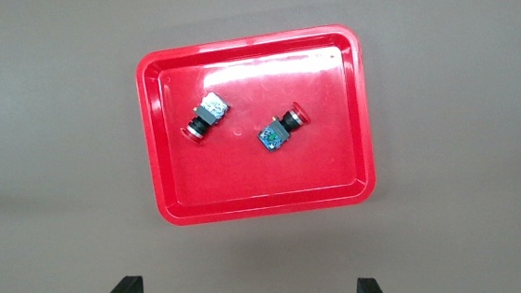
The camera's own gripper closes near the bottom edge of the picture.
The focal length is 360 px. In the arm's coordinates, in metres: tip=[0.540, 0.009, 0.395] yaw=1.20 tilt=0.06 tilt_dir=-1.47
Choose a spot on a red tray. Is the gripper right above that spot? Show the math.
Red tray: at (169, 201)
Going straight down, the gripper lands at: (281, 158)
Offset right in the picture ≈ -0.176 m
Offset up in the picture ≈ -0.061 m
Picture right, in the arm's axes = (cos(yaw), sin(yaw)) = (cos(1.20), sin(1.20)) = (0.362, 0.932)
Picture up, in the arm's axes = (-sin(yaw), cos(yaw)) = (-0.932, 0.362)
Move = offset right * picture right + offset up * picture up = -0.176 * (0.362, 0.932) + (-0.061) * (-0.932, 0.362) = (-0.007, -0.186) m
Target = tip + move = (0.540, 0.009) + (-0.007, -0.186) = (0.533, -0.177) m
Length of the move = sqrt((-0.007)^2 + (-0.186)^2) = 0.186 m
Lined up (within 0.02 m)? 0.186 >= 0.02, so no
